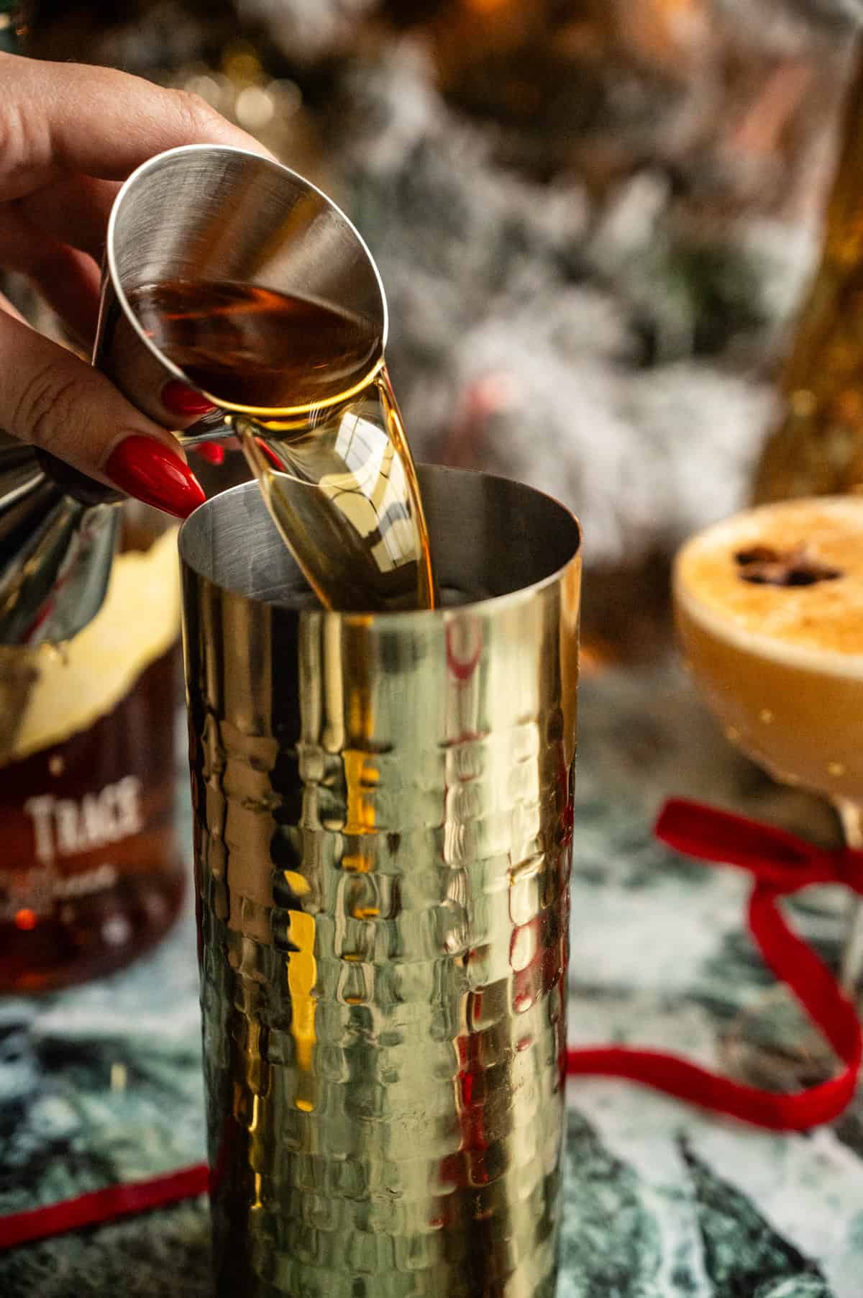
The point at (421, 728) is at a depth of 13.2 inches.
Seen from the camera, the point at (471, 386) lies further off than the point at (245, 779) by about 13.6 inches.
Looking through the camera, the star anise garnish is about 21.2 inches away.
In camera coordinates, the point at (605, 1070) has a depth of 19.6 inches.
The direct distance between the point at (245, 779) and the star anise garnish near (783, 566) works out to 9.3 inches.
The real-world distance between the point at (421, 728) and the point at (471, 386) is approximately 14.6 inches.
